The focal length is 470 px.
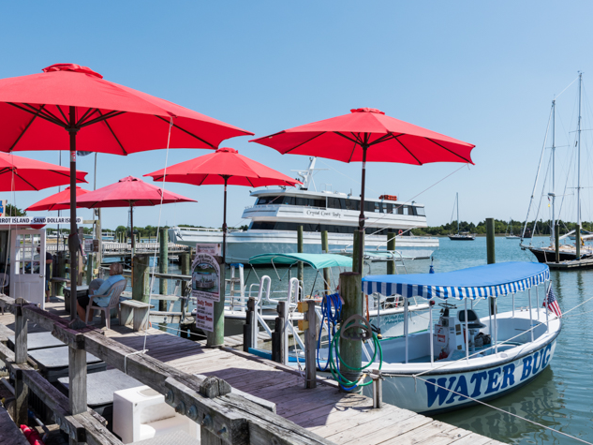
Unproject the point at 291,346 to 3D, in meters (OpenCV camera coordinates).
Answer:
(-0.11, 2.87, 10.94)

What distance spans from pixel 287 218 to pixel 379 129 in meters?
27.9

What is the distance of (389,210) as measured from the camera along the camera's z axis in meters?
40.7

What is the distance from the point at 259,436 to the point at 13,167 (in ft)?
20.7

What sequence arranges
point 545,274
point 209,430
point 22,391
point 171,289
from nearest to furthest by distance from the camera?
1. point 209,430
2. point 22,391
3. point 545,274
4. point 171,289

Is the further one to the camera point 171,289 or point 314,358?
point 171,289

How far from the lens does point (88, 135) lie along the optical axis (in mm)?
5569

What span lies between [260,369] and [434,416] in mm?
3412

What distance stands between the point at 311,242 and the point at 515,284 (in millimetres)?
27029

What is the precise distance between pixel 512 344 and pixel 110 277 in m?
8.41

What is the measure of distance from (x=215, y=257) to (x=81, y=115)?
8.70ft

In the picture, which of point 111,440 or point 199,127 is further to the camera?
point 199,127

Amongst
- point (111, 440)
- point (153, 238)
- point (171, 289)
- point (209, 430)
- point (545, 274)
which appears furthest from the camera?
point (153, 238)

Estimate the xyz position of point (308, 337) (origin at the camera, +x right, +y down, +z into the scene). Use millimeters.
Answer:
(132, 1245, 5093)

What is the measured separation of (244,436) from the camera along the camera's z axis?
200cm

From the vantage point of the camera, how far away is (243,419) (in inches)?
78.9

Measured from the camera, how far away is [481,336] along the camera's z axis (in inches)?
371

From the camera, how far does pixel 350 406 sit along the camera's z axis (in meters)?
4.68

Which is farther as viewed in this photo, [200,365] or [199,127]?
[200,365]

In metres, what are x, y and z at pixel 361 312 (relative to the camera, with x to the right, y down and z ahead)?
(0.71, 0.99, 5.17)

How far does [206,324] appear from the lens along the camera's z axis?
682 centimetres

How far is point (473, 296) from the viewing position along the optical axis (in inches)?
268

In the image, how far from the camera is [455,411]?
25.4 ft
